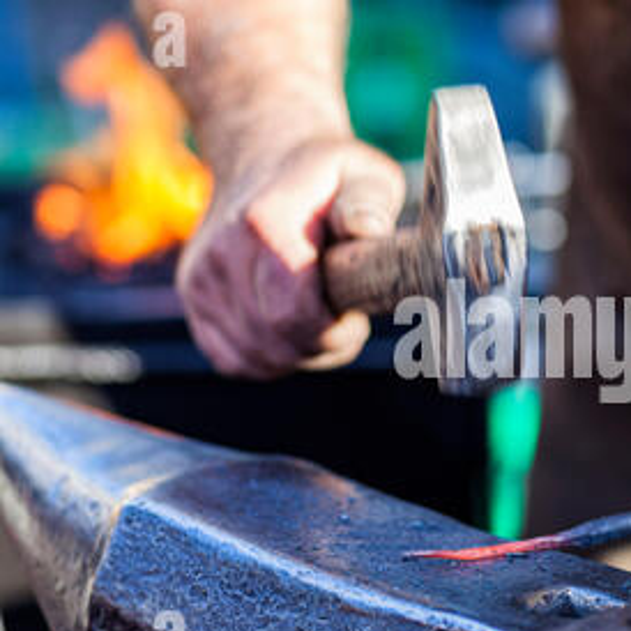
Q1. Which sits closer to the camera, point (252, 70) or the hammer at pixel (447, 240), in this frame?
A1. The hammer at pixel (447, 240)

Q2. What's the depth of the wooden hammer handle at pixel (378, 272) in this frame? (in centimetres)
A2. Approx. 73 cm

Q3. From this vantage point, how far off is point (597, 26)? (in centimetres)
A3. Approx. 92 cm

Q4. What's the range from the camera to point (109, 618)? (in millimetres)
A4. Approx. 635 mm

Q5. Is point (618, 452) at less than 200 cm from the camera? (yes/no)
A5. Yes

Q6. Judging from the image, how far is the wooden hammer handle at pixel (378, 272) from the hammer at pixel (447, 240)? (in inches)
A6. Approx. 4 in

